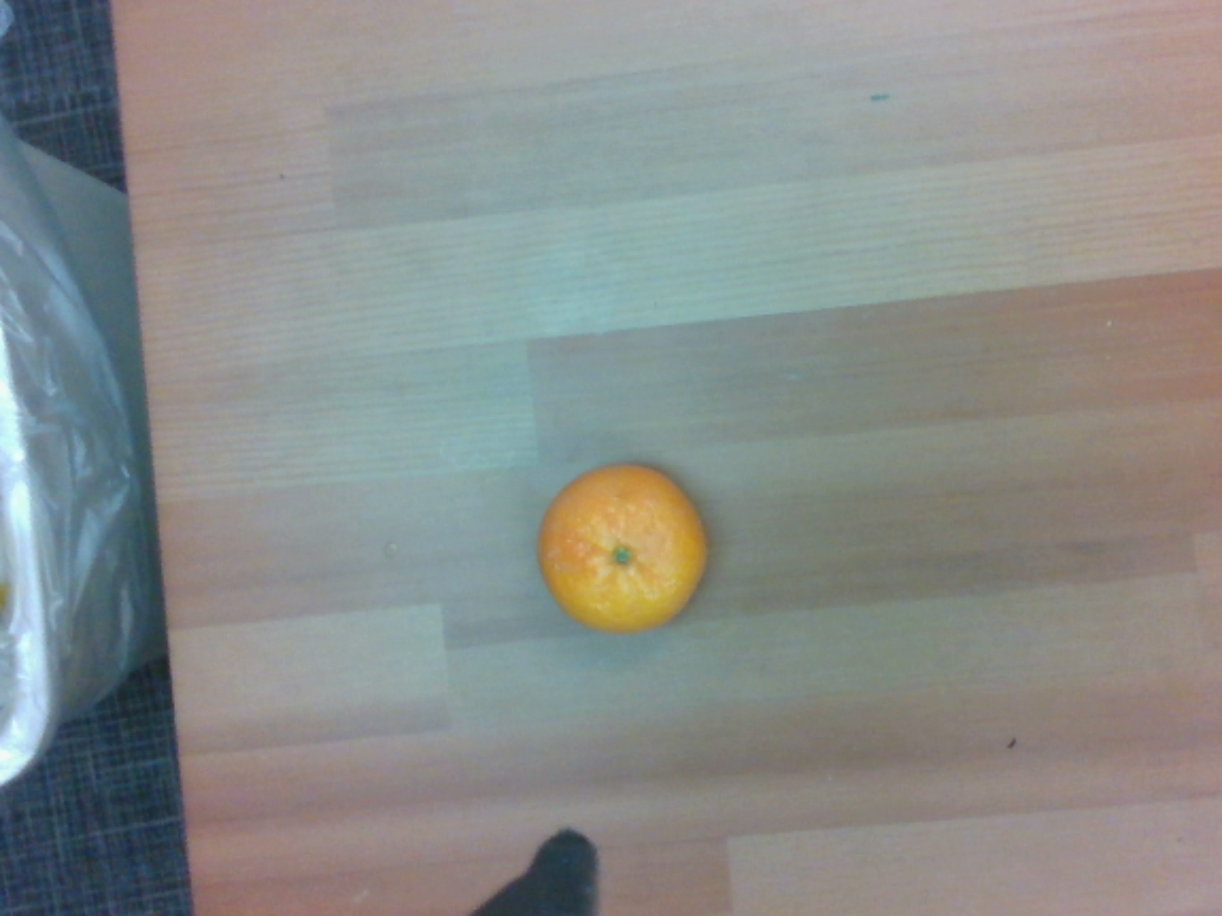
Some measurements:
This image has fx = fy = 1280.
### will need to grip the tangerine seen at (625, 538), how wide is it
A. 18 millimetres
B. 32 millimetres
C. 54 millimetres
C. 54 millimetres

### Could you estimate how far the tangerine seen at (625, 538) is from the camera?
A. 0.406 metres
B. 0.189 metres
A. 0.406 metres

